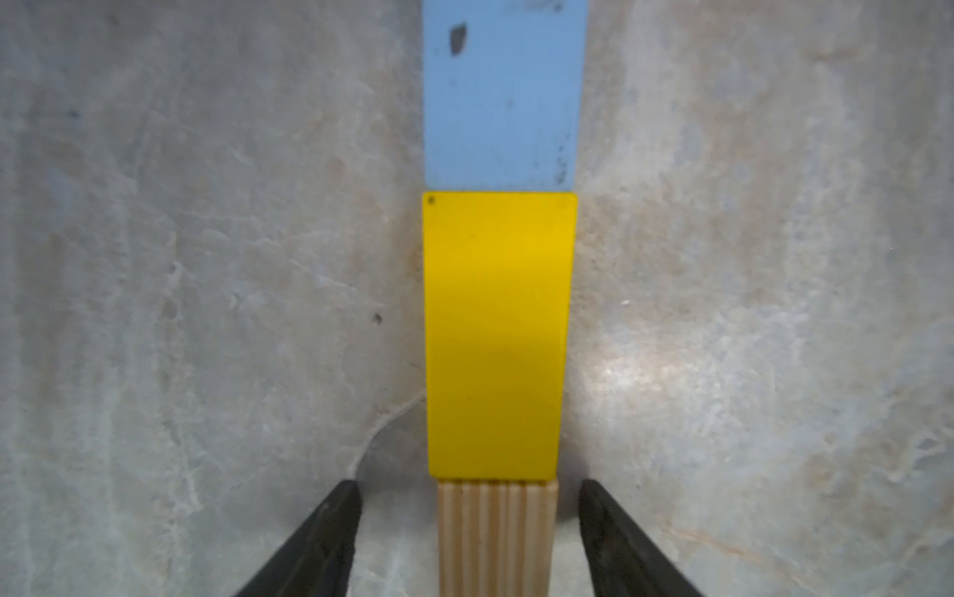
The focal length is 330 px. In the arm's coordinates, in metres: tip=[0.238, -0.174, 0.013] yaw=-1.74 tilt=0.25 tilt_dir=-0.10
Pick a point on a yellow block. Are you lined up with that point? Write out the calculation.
Yellow block: at (498, 239)
Where the gripper would land: (470, 493)
Offset right in the picture: about 0.006 m
Offset up in the picture: about 0.067 m
Picture right, in the arm's axes = (cos(yaw), sin(yaw)) = (cos(-1.74), sin(-1.74)) = (-0.168, -0.986)
Picture up, in the arm's axes = (-sin(yaw), cos(yaw)) = (0.986, -0.168)
Move = offset right * picture right + offset up * picture up = 0.006 * (-0.168, -0.986) + 0.067 * (0.986, -0.168) = (0.065, -0.017) m
Goal = tip + move = (0.238, -0.174) + (0.065, -0.017) = (0.303, -0.191) m
Distance to move = sqrt(0.065^2 + (-0.017)^2) = 0.067 m
Lined up (within 0.02 m)? 0.067 >= 0.02, so no
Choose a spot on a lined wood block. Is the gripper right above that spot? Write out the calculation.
Lined wood block: at (495, 519)
Where the gripper would land: (470, 493)
Offset right in the picture: about 0.006 m
Offset up in the picture: about 0.005 m, ignoring height (the point only appears below the landing spot because of the viewpoint)
Picture right, in the arm's axes = (cos(yaw), sin(yaw)) = (cos(-1.74), sin(-1.74)) = (-0.168, -0.986)
Picture up, in the arm's axes = (-sin(yaw), cos(yaw)) = (0.986, -0.168)
Move = offset right * picture right + offset up * picture up = 0.006 * (-0.168, -0.986) + 0.005 * (0.986, -0.168) = (0.004, -0.007) m
Goal = tip + move = (0.238, -0.174) + (0.004, -0.007) = (0.242, -0.181) m
Distance to move = sqrt(0.004^2 + (-0.007)^2) = 0.008 m
Lined up (within 0.02 m)? 0.008 < 0.02, so yes
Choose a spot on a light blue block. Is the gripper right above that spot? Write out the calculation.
Light blue block: at (501, 92)
Where the gripper would land: (470, 493)
Offset right in the picture: about 0.006 m
Offset up in the picture: about 0.091 m
Picture right, in the arm's axes = (cos(yaw), sin(yaw)) = (cos(-1.74), sin(-1.74)) = (-0.168, -0.986)
Picture up, in the arm's axes = (-sin(yaw), cos(yaw)) = (0.986, -0.168)
Move = offset right * picture right + offset up * picture up = 0.006 * (-0.168, -0.986) + 0.091 * (0.986, -0.168) = (0.089, -0.021) m
Goal = tip + move = (0.238, -0.174) + (0.089, -0.021) = (0.327, -0.195) m
Distance to move = sqrt(0.089^2 + (-0.021)^2) = 0.091 m
Lined up (within 0.02 m)? 0.091 >= 0.02, so no
